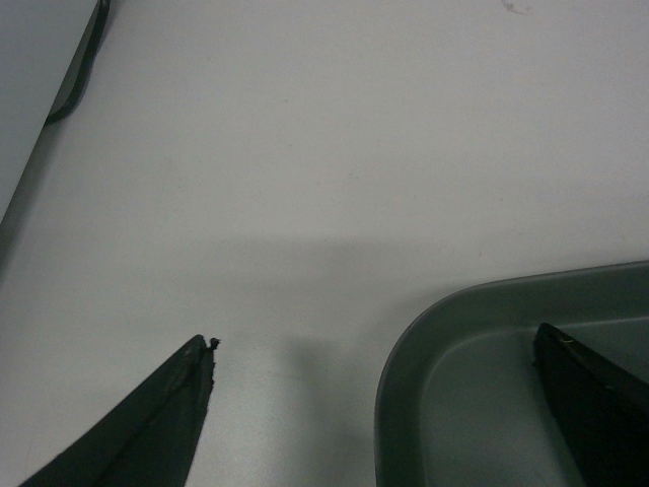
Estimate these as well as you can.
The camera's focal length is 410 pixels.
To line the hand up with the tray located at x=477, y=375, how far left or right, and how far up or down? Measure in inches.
1.1 in right / 0.4 in down
